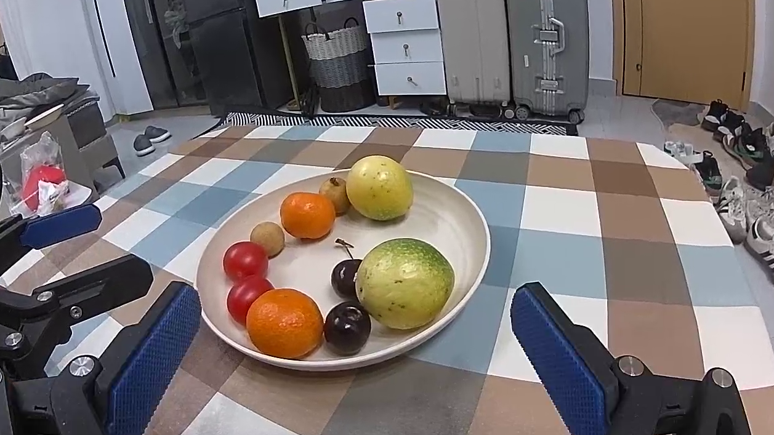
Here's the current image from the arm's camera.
compared to the yellow-green fruit at (377, 184), the red tomato at (244, 293) is more to the left in this shot.
toward the yellow-green fruit at (377, 184), the camera-relative depth direction for the dark cherry-like fruit at (346, 323): farther
The red tomato at (244, 293) lies, in relation to the cream plate at (442, 218), on the left side of it in the image.
the cream plate at (442, 218) is the destination; in depth from the camera, the dark cherry-like fruit at (346, 323) goes farther
Looking at the image, the cream plate at (442, 218) is positioned relative to the dark cherry-like fruit at (346, 323) in this vertical direction: up.
